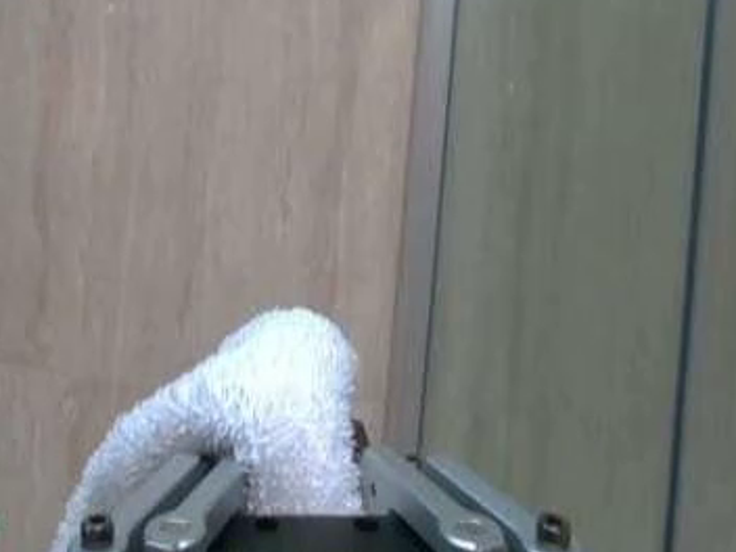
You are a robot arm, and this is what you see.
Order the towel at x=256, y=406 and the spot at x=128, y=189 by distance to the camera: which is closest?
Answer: the towel at x=256, y=406
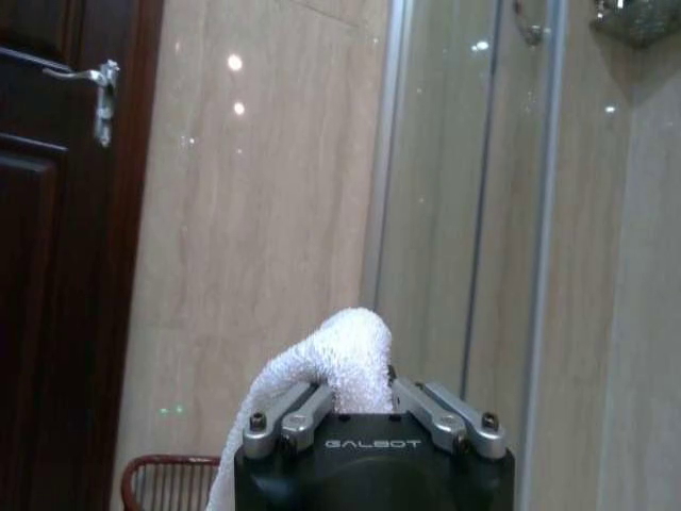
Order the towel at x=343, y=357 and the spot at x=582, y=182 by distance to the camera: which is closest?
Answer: the towel at x=343, y=357
